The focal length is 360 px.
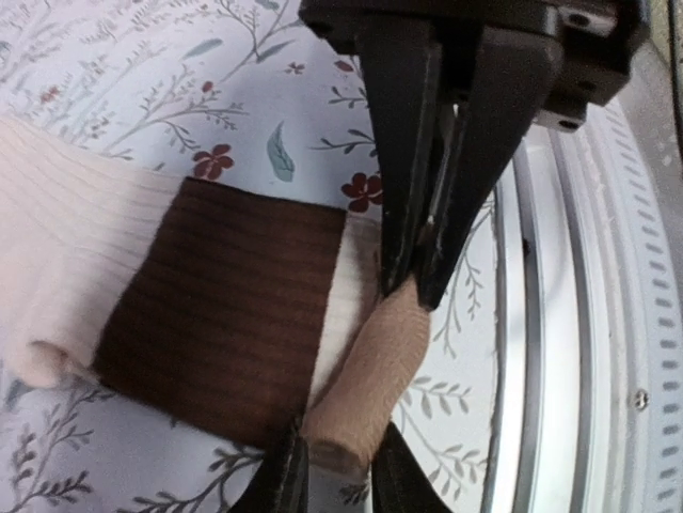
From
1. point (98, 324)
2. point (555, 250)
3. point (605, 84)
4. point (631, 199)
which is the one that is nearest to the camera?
point (605, 84)

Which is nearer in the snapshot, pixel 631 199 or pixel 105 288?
pixel 105 288

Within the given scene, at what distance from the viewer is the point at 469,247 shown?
0.452 ft

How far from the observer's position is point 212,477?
0.094 meters

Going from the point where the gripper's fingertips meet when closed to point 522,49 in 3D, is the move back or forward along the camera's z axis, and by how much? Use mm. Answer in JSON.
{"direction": "back", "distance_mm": 27}

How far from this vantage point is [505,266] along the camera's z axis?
13.7 centimetres

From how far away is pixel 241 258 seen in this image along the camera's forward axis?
0.123 meters

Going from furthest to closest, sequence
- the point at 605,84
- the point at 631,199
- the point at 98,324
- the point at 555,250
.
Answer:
the point at 631,199, the point at 555,250, the point at 98,324, the point at 605,84

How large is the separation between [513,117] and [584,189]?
12.3cm

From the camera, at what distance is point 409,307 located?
0.103 meters

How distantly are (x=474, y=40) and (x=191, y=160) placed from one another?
11.4 cm

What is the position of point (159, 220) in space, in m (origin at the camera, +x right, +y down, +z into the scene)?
(-0.067, -0.012, 0.125)

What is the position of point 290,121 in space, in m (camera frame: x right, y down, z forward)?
(-0.021, -0.057, 0.152)

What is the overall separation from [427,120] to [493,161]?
0.020 meters

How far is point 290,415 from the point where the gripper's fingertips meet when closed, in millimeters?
18

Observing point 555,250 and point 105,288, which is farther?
point 555,250

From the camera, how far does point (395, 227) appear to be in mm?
98

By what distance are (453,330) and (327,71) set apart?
136mm

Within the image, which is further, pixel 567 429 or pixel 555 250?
pixel 555 250

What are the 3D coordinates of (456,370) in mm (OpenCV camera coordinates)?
(41, 41, 117)

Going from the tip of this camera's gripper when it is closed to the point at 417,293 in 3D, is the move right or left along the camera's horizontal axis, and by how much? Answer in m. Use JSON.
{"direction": "right", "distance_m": 0.023}

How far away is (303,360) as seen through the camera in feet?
0.365

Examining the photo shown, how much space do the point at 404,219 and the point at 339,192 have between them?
0.160 ft

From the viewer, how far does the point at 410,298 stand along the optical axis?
0.341 ft

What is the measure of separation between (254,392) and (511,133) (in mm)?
102

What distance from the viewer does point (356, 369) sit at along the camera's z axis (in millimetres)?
92

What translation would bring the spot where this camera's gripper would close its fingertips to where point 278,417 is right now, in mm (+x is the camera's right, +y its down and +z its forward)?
(-19, -1, 9)
